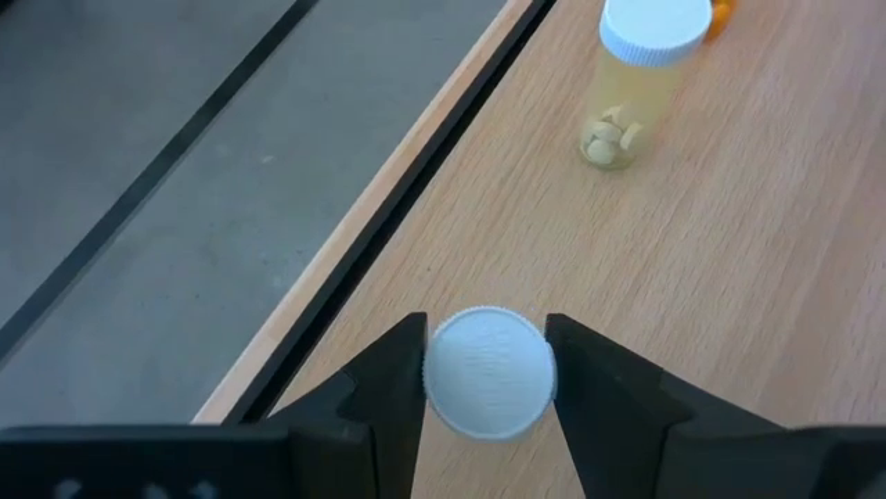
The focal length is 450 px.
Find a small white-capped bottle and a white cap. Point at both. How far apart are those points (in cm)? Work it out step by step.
Small white-capped bottle: pixel (487, 373), depth ≈ 8.7 cm
White cap: pixel (655, 25), depth ≈ 11.1 cm
Offset in the image plane ≈ 9.2 cm
Depth offset = 11.1 - 8.7 = 2.4 cm
Straight-line distance = sqrt(offset in the image plane^2 + depth offset^2) = sqrt(9.2^2 + 2.4^2) = 9.5 cm
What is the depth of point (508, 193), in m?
0.166
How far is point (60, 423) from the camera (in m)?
1.046
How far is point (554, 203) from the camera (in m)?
0.163
